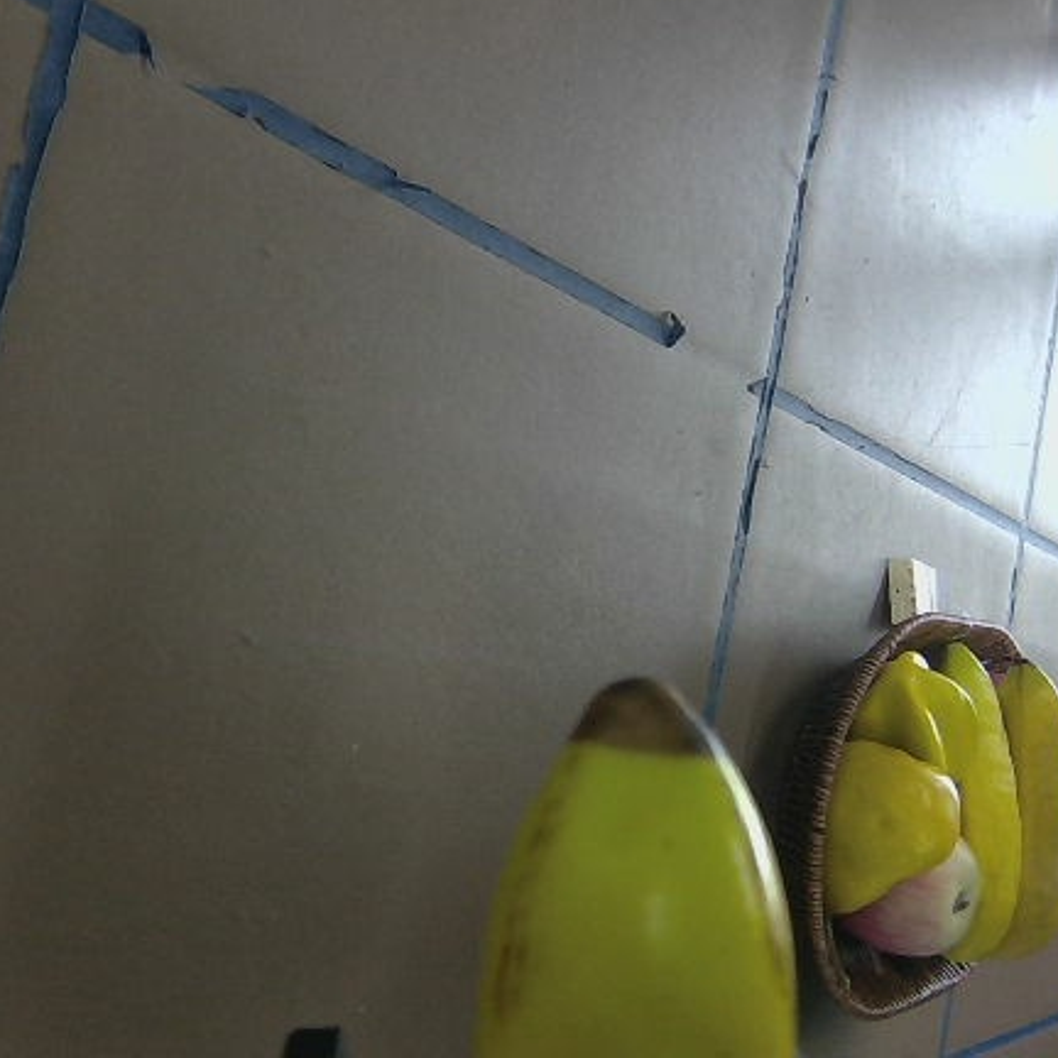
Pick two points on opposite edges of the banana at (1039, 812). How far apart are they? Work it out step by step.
Physical size ≈ 16.0 cm
Edges: (1036, 950), (1043, 675)
Size in pixels = √((1043 − 1036)² + (950 − 675)²) = 275 px
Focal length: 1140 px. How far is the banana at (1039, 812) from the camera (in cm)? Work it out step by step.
Depth = focal length × physical size ÷ size in pixels = 1140 × 16.0 ÷ 275 = 66.3 cm
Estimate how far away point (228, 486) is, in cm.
36.2
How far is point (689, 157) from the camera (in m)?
0.526
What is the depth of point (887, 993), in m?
0.641
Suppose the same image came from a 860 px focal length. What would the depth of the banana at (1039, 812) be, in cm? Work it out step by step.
Depth = focal length × physical size ÷ size in pixels = 860 × 16.0 ÷ 275 = 50.0 cm
